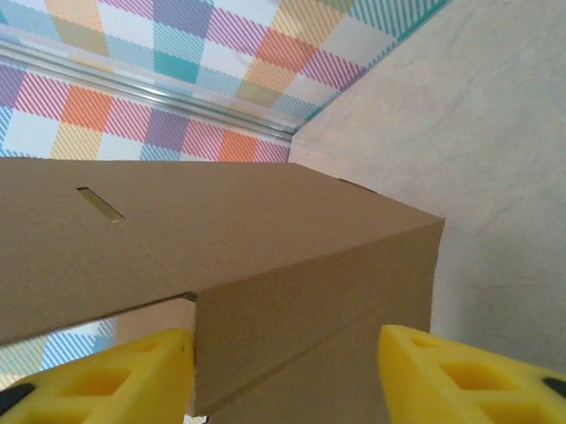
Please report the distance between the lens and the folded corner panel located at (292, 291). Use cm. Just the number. 12.0
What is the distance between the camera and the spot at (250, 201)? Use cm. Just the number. 17.5
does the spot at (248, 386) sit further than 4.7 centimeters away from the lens Yes
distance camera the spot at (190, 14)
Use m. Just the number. 0.543
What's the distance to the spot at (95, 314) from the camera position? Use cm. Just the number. 7.5
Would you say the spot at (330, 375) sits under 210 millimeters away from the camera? Yes
